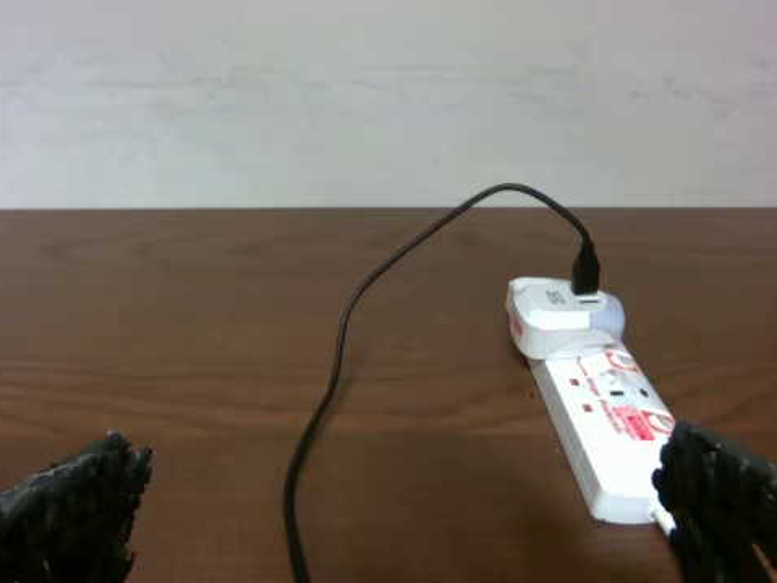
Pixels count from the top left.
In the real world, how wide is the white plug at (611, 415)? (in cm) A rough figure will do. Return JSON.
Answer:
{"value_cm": 7}
